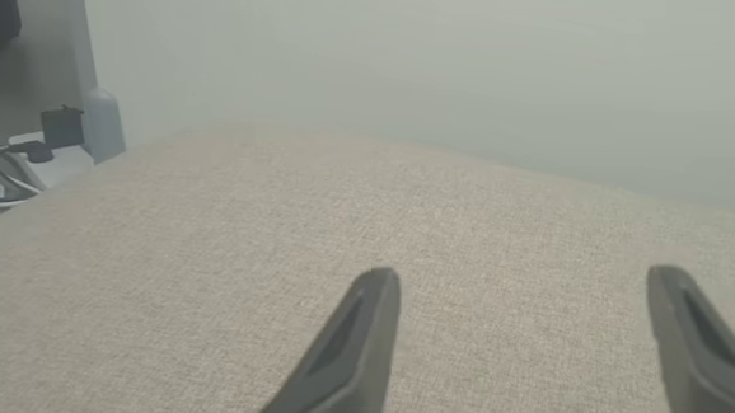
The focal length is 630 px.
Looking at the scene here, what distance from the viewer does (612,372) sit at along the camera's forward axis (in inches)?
10.28

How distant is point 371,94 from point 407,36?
86mm

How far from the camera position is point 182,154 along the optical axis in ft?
1.54

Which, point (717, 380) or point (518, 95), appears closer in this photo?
point (717, 380)

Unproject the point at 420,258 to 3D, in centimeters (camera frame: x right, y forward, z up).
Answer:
(2.8, 34.2, -2.8)

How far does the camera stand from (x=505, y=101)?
0.71 metres

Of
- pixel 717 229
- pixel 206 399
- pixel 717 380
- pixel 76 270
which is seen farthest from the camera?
pixel 717 229

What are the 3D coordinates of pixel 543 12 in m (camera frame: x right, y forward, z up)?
(0.185, 0.654, 0.209)

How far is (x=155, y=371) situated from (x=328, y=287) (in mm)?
81

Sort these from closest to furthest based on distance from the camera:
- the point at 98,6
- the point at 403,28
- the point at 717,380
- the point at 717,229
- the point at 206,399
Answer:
the point at 717,380, the point at 206,399, the point at 717,229, the point at 403,28, the point at 98,6

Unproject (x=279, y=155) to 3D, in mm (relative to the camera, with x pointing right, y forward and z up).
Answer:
(-60, 474, 36)

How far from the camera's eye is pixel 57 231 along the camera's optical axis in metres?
0.38

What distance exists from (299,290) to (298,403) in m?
0.24

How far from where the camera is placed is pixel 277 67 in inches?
31.30

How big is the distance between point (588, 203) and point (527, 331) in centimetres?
16.3

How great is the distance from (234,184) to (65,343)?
154 mm

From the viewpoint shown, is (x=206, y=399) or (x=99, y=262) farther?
(x=99, y=262)

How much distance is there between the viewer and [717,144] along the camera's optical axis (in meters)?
0.65

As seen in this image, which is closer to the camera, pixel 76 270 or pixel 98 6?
pixel 76 270

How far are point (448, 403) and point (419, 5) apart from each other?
0.54 m

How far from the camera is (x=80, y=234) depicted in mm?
376

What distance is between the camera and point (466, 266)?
13.19 inches

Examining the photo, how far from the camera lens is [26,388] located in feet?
0.90
